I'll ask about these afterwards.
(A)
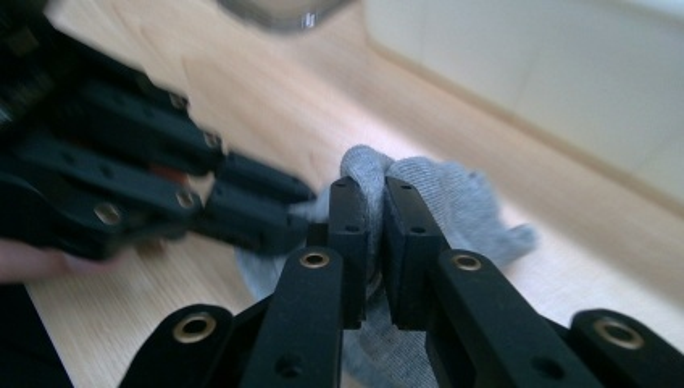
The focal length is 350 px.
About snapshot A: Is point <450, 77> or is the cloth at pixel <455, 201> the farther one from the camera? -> Point <450, 77>.
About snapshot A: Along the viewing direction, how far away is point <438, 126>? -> 18.6 centimetres.
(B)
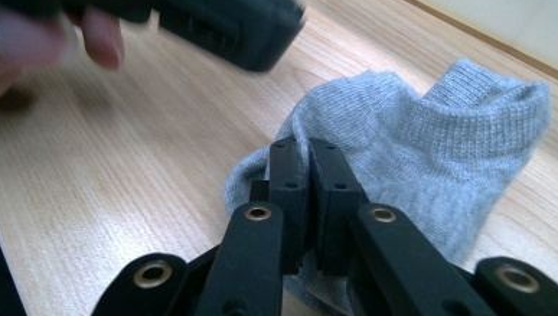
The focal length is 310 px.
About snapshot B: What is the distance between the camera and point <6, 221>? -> 11.9 centimetres.
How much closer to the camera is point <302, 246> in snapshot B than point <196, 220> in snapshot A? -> 4.1 centimetres.
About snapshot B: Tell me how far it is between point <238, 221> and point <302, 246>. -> 1.9 centimetres.
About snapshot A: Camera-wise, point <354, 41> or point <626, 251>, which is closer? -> Point <626, 251>.
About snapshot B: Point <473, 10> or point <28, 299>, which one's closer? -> Point <28, 299>.
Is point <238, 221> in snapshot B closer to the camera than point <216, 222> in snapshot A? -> Yes.
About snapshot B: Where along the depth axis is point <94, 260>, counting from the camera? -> 11.0 centimetres.
